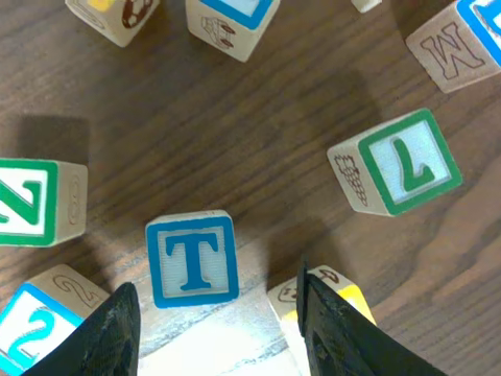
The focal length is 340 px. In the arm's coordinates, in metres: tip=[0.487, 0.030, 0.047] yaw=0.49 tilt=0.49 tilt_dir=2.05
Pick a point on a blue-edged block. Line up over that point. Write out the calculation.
Blue-edged block: pixel (190, 238)
Going straight down, the gripper lands at: (210, 292)
Offset right in the image ≈ -0.007 m
Offset up in the image ≈ 0.019 m
Image right, in the arm's axes = (cos(yaw), sin(yaw)) = (cos(0.49), sin(0.49)) = (0.882, 0.471)
Image up, in the arm's axes = (-sin(yaw), cos(yaw)) = (-0.471, 0.882)
Move = offset right × image right + offset up × image up = -0.007 × (0.882, 0.471) + 0.019 × (-0.471, 0.882) = (-0.015, 0.013) m
Goal = tip + move = (0.487, 0.030) + (-0.015, 0.013) = (0.472, 0.043) m
Distance to move = √((-0.015)² + 0.013²) = 0.01985 m
Lined up to begin with (within 0.02 m)? 0.01985 < 0.02, so yes
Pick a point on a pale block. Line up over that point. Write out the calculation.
Pale block: pixel (392, 163)
Going straight down, the gripper lands at: (210, 292)
Offset right in the image ≈ 0.063 m
Offset up in the image ≈ 0.044 m
Image right, in the arm's axes = (cos(yaw), sin(yaw)) = (cos(0.49), sin(0.49)) = (0.882, 0.471)
Image up, in the arm's axes = (-sin(yaw), cos(yaw)) = (-0.471, 0.882)
Move = offset right × image right + offset up × image up = 0.063 × (0.882, 0.471) + 0.044 × (-0.471, 0.882) = (0.035, 0.068) m
Goal = tip + move = (0.487, 0.030) + (0.035, 0.068) = (0.522, 0.098) m
Distance to move = √(0.035² + 0.068²) = 0.076 m
Lined up to begin with (within 0.02 m)? 0.076 ≥ 0.02, so no
